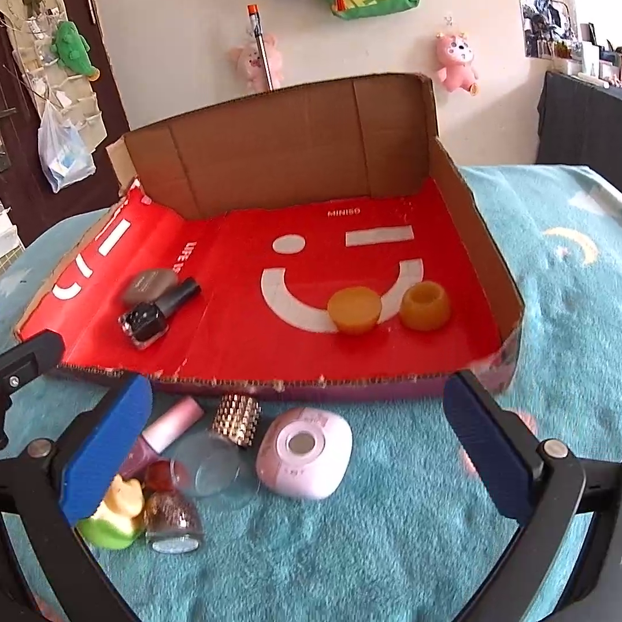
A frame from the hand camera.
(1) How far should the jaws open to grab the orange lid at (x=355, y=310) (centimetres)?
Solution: Around 3.6 centimetres across.
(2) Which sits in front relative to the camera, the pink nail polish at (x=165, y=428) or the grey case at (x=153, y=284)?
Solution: Going with the pink nail polish.
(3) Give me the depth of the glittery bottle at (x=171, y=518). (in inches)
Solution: The glittery bottle at (x=171, y=518) sits about 5.3 inches away.
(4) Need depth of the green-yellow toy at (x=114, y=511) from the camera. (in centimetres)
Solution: 13.2 centimetres or so.
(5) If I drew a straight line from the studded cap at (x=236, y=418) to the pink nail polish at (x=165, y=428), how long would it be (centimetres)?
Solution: Around 4.9 centimetres, point to point.
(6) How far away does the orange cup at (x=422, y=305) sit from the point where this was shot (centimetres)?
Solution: It's about 22.2 centimetres away.
